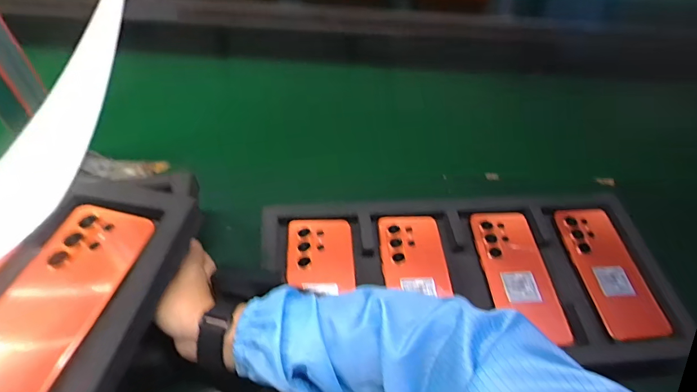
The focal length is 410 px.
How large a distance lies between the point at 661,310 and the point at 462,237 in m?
0.25

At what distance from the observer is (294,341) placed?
33.1 centimetres

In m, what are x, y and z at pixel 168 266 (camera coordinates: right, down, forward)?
(-0.153, 0.060, 0.347)

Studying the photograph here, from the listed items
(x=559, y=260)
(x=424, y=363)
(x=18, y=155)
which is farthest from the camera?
(x=559, y=260)

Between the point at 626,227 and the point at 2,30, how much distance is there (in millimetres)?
780

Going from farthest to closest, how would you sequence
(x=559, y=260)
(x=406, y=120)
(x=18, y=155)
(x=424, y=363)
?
(x=406, y=120)
(x=559, y=260)
(x=424, y=363)
(x=18, y=155)

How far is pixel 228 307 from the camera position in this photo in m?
0.35

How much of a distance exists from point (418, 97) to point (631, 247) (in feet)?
1.87

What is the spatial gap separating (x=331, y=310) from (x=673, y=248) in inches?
26.98

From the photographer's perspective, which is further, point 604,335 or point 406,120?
point 406,120

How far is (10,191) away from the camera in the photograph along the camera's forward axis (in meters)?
0.26

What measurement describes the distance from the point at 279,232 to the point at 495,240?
0.893ft

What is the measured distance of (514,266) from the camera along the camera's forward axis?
50.6 centimetres

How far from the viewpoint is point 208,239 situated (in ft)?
1.80

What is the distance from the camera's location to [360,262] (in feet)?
1.62

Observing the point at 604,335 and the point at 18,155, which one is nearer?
the point at 18,155

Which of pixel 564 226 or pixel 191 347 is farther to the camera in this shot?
pixel 564 226

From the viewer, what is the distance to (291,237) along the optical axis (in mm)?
498

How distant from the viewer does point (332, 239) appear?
50.1cm

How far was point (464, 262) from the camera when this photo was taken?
50.8 cm

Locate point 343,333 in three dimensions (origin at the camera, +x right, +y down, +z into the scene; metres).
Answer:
(-0.004, 0.111, 0.329)

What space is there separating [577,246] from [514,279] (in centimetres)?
11.1

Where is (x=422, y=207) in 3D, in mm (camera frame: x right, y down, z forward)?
(97, 15, 532)
